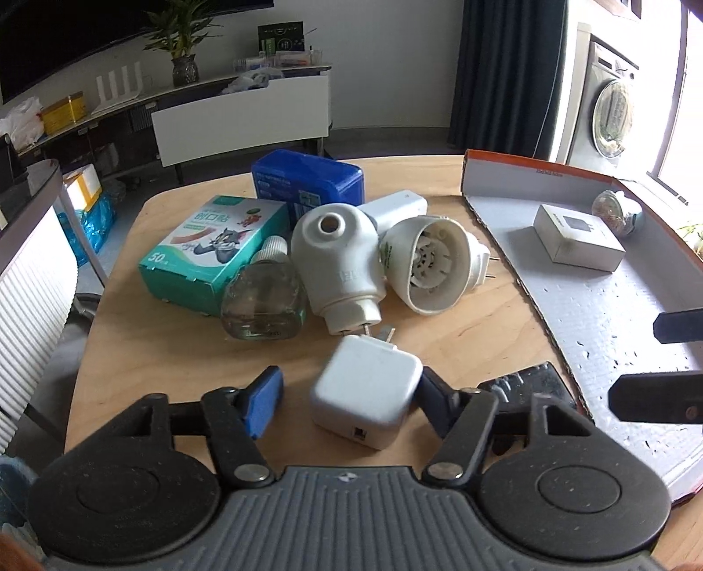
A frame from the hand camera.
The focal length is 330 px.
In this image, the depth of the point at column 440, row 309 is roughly 0.18 metres.
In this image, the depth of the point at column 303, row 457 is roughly 0.14 metres.
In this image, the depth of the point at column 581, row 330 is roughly 0.19 metres.
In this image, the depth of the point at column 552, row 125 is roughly 0.99 metres.
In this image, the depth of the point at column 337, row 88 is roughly 1.31 metres.
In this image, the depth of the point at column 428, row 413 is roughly 0.13 metres.
